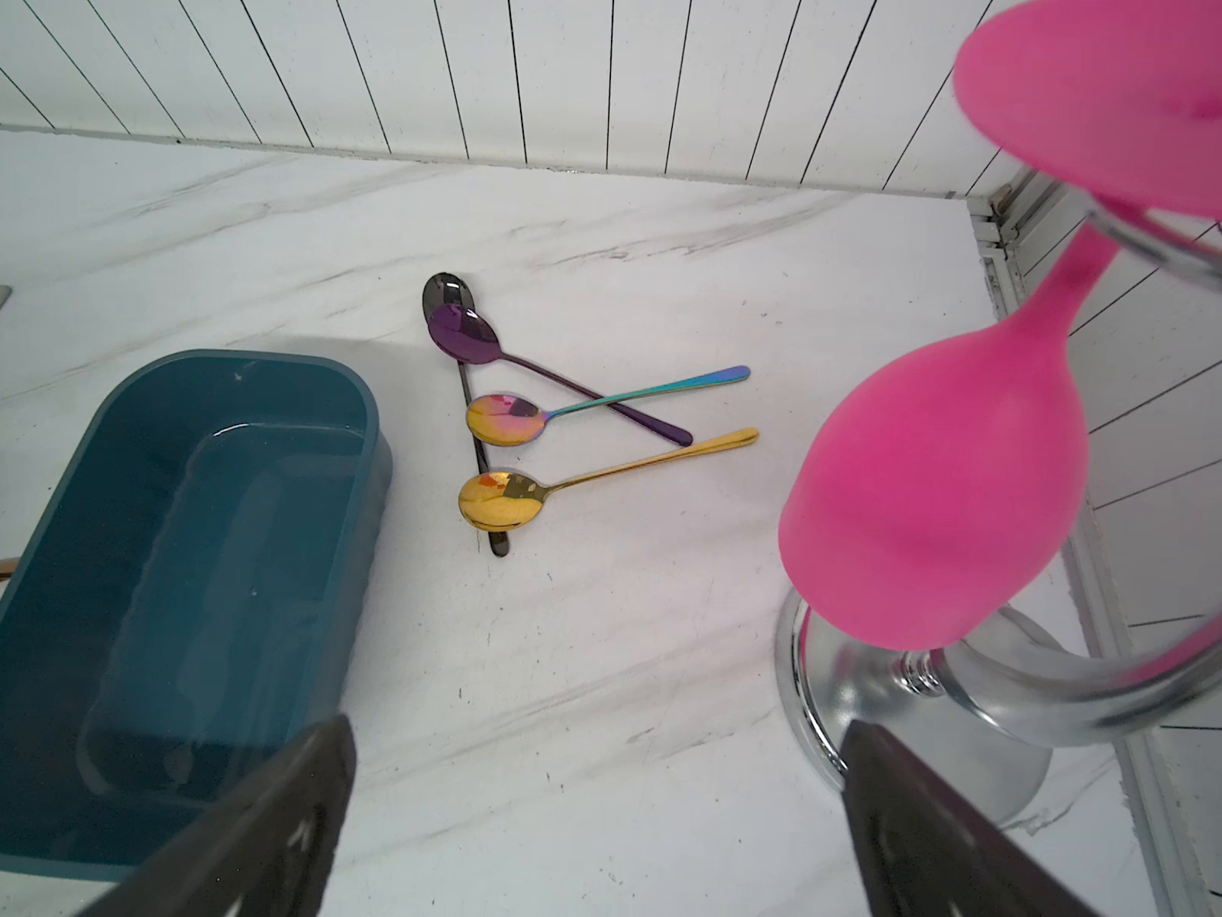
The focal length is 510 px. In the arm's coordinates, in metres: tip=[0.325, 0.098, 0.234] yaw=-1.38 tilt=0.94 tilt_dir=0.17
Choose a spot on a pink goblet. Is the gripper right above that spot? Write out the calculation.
Pink goblet: pixel (931, 477)
Spot straight below the gripper: (588, 746)
Offset right in the image: about 0.095 m
Offset up in the image: about 0.065 m
Image right, in the arm's axes = (cos(yaw), sin(yaw)) = (cos(-1.38), sin(-1.38)) = (0.190, -0.982)
Image up, in the arm's axes = (-sin(yaw), cos(yaw)) = (0.982, 0.190)
Move = offset right * image right + offset up * image up = 0.095 * (0.190, -0.982) + 0.065 * (0.982, 0.190) = (0.082, -0.081) m
New position = tip + move = (0.325, 0.098) + (0.082, -0.081) = (0.407, 0.017) m
Distance to move = sqrt(0.082^2 + (-0.081)^2) = 0.115 m
Lined up (within 0.02 m)? 0.115 >= 0.02, so no
